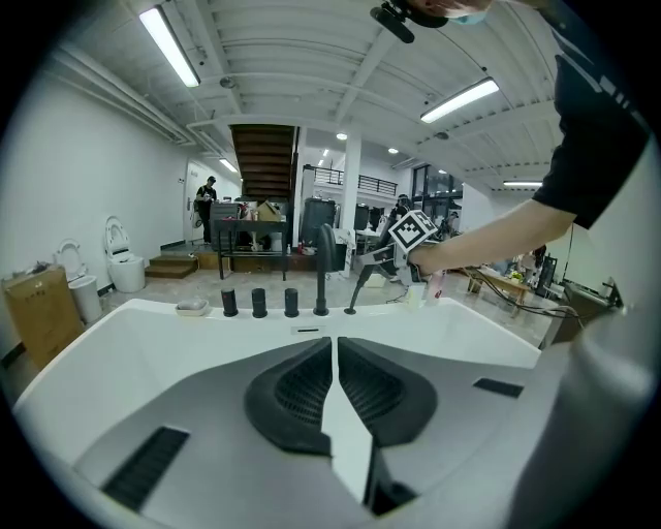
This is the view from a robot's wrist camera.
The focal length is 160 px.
Q: Can you tell how far the spot at 433,315 is from the camera (feet)?
A: Roughly 1.9 feet.
Q: Is the spot at 195,280 more distant from the camera than 4.2 feet? (yes/no)
A: Yes.
Q: Distance of the spot at 235,131 from the lens (feet)?
A: Roughly 7.1 feet.
Q: The spot at 384,334 or the spot at 381,222, which one's closer?
A: The spot at 384,334.
Q: Depth ordering question: the spot at 437,330 in front of the spot at 359,251 relative to the camera? (yes/no)
A: Yes.
